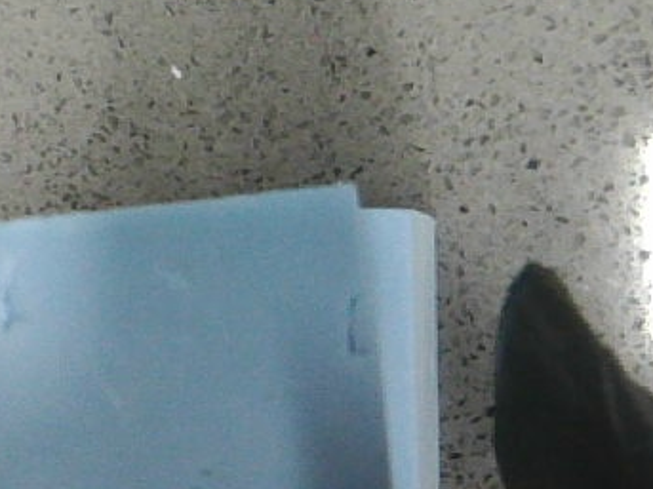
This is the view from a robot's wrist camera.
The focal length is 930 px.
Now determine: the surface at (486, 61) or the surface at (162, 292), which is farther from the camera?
surface at (486, 61)
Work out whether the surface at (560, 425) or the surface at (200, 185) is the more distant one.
surface at (200, 185)
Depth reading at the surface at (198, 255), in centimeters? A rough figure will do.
9
